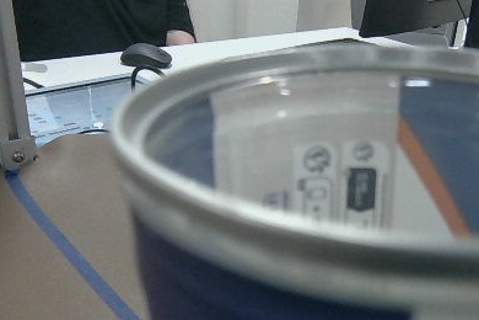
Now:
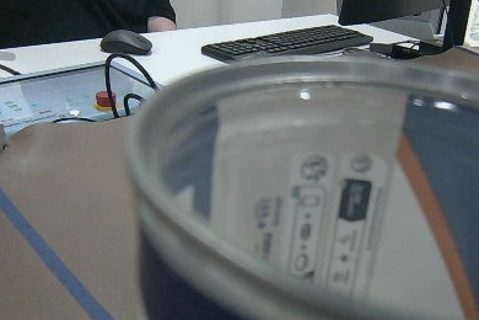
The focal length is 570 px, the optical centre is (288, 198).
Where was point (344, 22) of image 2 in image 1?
[364, 35]
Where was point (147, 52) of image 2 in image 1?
[167, 65]
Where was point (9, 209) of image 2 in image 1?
[41, 219]
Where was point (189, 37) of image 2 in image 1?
[207, 50]
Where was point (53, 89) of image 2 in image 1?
[77, 101]
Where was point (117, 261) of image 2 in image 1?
hidden
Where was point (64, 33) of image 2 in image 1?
[85, 47]
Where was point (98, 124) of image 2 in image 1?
hidden
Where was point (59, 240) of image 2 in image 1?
[92, 249]
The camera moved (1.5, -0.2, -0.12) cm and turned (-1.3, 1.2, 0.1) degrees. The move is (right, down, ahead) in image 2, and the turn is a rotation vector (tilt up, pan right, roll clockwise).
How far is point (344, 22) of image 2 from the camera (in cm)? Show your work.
Same point in image 1: (364, 35)
Lens distortion: small
Without the rotation = (364, 35) rotated by (1.3, -1.2, -0.1) degrees = (352, 21)
Shift in x = 352 - 344 = 8 px, too small to triangulate
Depth by eye ≈ 97.5 cm
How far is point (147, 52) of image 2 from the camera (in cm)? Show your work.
Same point in image 1: (167, 65)
Lens distortion: small
Without the rotation = (167, 65) rotated by (1.3, -1.2, -0.1) degrees = (154, 51)
Shift in x = 154 - 147 = 7 px, too small to triangulate
Depth by eye ≈ 120.2 cm
